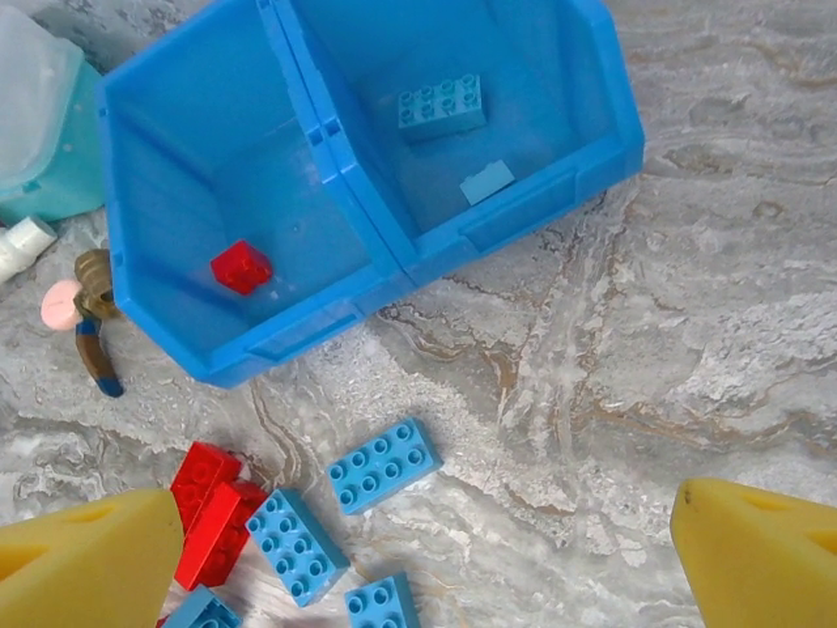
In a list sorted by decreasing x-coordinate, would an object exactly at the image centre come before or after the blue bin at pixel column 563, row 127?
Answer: after
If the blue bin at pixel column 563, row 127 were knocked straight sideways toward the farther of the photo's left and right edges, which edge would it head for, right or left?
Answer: left
